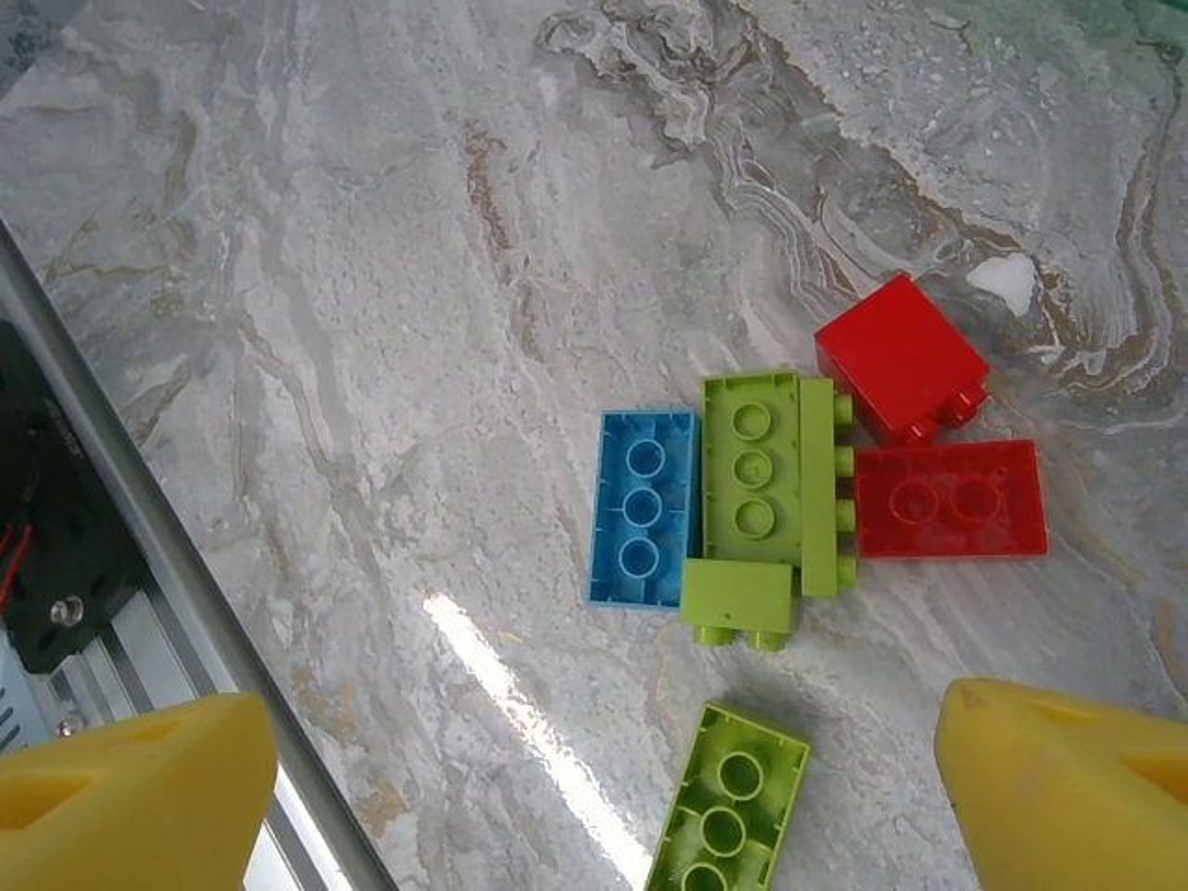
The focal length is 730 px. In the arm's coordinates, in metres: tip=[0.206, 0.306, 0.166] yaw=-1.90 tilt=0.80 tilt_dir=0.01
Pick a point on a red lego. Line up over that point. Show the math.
Red lego: at (914, 375)
Spot straight below the gripper: (756, 691)
Offset right in the picture ≈ 0.055 m
Offset up in the picture ≈ 0.085 m
Picture right, in the arm's axes = (cos(yaw), sin(yaw)) = (cos(-1.90), sin(-1.90)) = (-0.323, -0.946)
Picture up, in the arm's axes = (-sin(yaw), cos(yaw)) = (0.946, -0.323)
Move = offset right × picture right + offset up × picture up = 0.055 × (-0.323, -0.946) + 0.085 × (0.946, -0.323) = (0.063, -0.079) m
Target = tip + move = (0.206, 0.306) + (0.063, -0.079) = (0.269, 0.227) m
Distance to move = √(0.063² + (-0.079)²) = 0.101 m
Already lined up (within 0.02 m)? 0.101 ≥ 0.02, so no
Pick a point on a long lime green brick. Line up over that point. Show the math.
Long lime green brick: at (745, 769)
Spot straight below the gripper: (756, 691)
Offset right in the picture ≈ -0.003 m
Offset up in the picture ≈ -0.021 m
Picture right, in the arm's axes = (cos(yaw), sin(yaw)) = (cos(-1.90), sin(-1.90)) = (-0.323, -0.946)
Picture up, in the arm's axes = (-sin(yaw), cos(yaw)) = (0.946, -0.323)
Move = offset right × picture right + offset up × picture up = -0.003 × (-0.323, -0.946) + (-0.021) × (0.946, -0.323) = (-0.019, 0.010) m
Target = tip + move = (0.206, 0.306) + (-0.019, 0.010) = (0.187, 0.316) m
Distance to move = √((-0.019)² + 0.010²) = 0.021 m
Already lined up (within 0.02 m)? 0.021 ≥ 0.02, so no
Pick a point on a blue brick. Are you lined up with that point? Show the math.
Blue brick: at (645, 500)
Spot straight below the gripper: (756, 691)
Offset right in the picture ≈ -0.029 m
Offset up in the picture ≈ 0.061 m
Picture right, in the arm's axes = (cos(yaw), sin(yaw)) = (cos(-1.90), sin(-1.90)) = (-0.323, -0.946)
Picture up, in the arm's axes = (-sin(yaw), cos(yaw)) = (0.946, -0.323)
Move = offset right × picture right + offset up × picture up = -0.029 × (-0.323, -0.946) + 0.061 × (0.946, -0.323) = (0.067, 0.008) m
Target = tip + move = (0.206, 0.306) + (0.067, 0.008) = (0.273, 0.314) m
Distance to move = √(0.067² + 0.008²) = 0.067 m
Lined up (within 0.02 m)? 0.067 ≥ 0.02, so no
